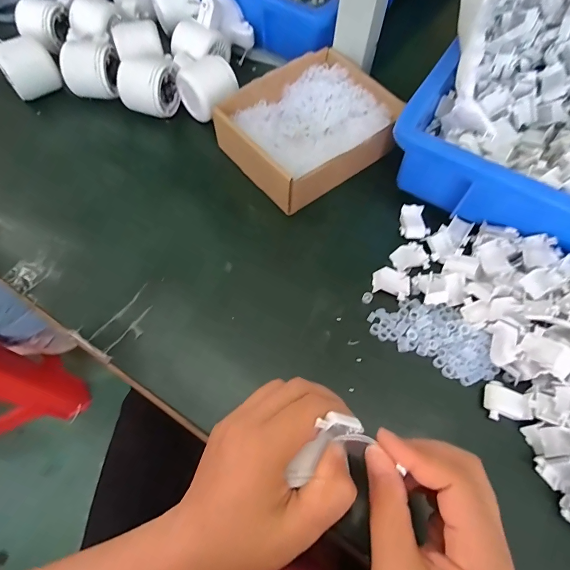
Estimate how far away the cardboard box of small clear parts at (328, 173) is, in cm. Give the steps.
Endpoints: (243, 173), (382, 85)
Real size ≈ 18.0 cm
Size in the image = sqrt((382 - 243)^2 + (173 - 85)^2) = 165 px
Focal length ≈ 370 px
Distance = focal length * real size / size in the image = 370 * 18.0 / 165 = 40.4 cm
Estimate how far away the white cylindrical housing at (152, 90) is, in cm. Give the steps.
Endpoints: (117, 86), (176, 86)
Real size ≈ 6.9 cm
Size in the image = 176 - 117 = 59 px
Distance = focal length * real size / size in the image = 370 * 6.9 / 59 = 43.3 cm
